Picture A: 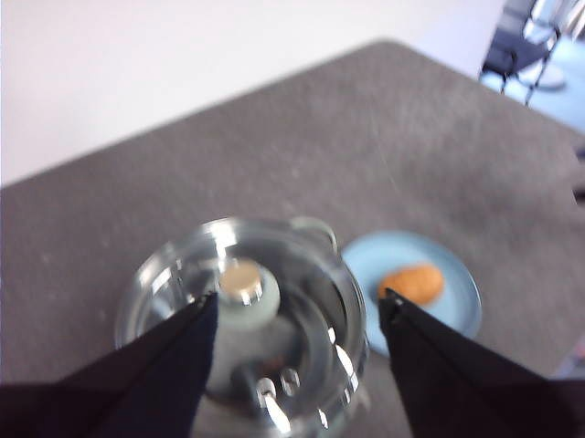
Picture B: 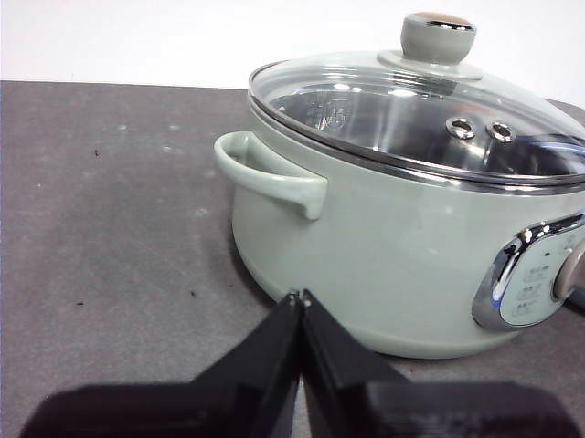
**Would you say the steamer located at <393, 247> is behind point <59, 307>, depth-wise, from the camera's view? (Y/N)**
N

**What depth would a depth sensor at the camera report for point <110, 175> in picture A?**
73.6 cm

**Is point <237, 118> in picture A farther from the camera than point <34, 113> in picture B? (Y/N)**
Y

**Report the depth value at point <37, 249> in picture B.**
31.9 cm

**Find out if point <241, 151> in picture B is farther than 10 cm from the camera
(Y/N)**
Y

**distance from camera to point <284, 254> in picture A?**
49.2 cm

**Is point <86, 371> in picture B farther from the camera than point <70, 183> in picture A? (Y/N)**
N

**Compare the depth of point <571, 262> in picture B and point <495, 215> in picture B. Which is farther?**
point <571, 262> in picture B

